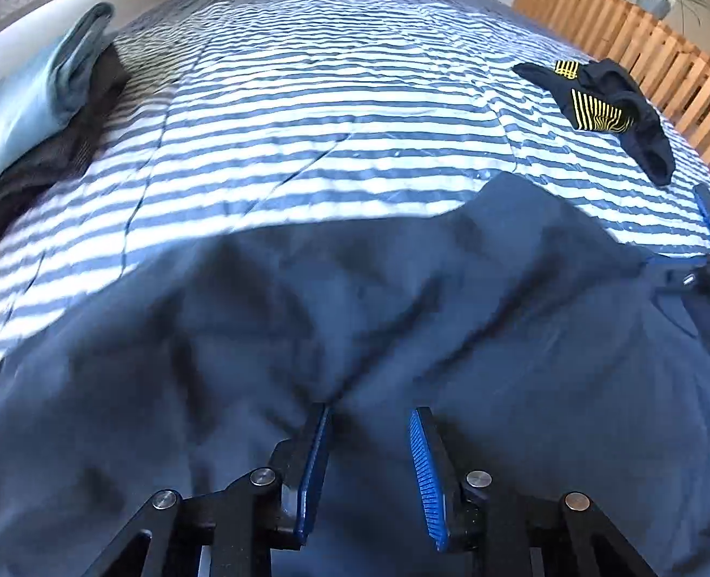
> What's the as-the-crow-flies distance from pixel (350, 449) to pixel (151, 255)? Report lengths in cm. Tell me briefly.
Around 12.9 cm.
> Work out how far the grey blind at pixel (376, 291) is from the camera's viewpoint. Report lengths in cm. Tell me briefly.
The camera can't see the grey blind from here.
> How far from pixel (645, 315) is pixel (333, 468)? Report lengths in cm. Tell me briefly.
~19.3 cm
